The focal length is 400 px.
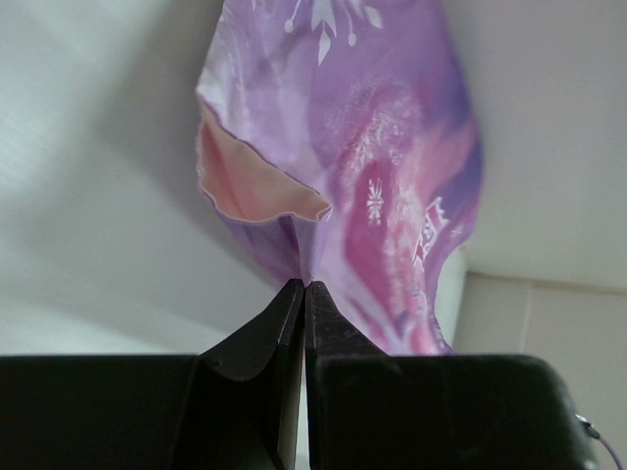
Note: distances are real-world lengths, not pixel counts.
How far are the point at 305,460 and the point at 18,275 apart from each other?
138 mm

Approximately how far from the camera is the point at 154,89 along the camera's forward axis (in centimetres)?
18.9

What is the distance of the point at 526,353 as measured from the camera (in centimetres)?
86.5

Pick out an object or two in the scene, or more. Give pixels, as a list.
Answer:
- purple cloth mat (378, 147)

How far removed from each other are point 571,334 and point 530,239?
0.27 m

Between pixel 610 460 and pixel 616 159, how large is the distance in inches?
23.50

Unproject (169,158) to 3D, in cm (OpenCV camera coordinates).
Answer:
(-7.1, -3.8, 19.8)

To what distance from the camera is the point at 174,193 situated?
203mm

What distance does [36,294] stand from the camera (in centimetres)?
15.4

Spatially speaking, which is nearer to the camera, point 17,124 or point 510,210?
point 17,124

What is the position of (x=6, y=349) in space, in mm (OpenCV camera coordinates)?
(-115, 43, 148)

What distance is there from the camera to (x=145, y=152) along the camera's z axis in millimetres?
187

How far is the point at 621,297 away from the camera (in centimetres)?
82.7

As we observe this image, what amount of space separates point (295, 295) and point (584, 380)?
92.1cm

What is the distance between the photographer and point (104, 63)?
0.17 m

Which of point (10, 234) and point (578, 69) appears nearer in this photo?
point (10, 234)

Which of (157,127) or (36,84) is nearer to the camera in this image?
(36,84)

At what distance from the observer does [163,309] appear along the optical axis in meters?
0.20
